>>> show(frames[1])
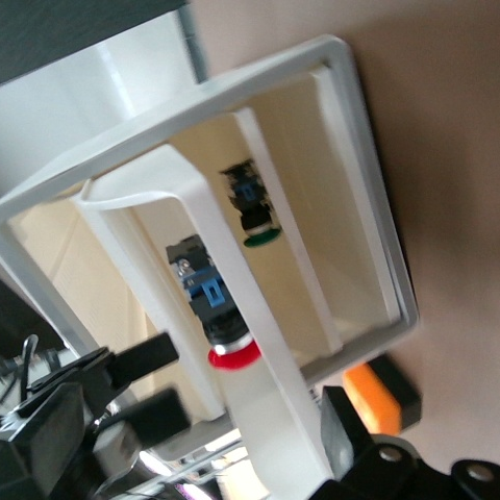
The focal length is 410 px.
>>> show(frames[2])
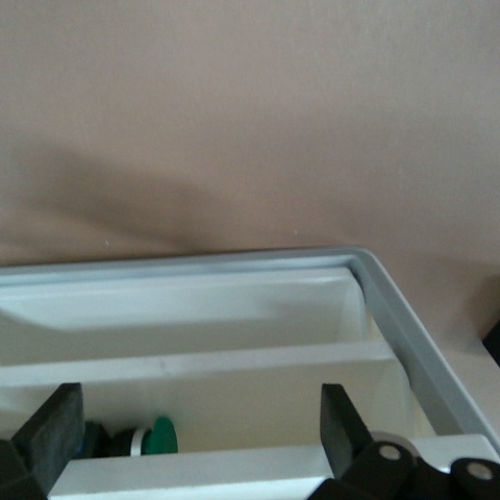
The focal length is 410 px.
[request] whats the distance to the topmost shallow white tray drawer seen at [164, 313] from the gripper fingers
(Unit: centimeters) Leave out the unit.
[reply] 11.7
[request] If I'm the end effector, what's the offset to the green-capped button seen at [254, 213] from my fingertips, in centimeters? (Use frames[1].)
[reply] 3.6 right, 8.2 up and 22.3 forward
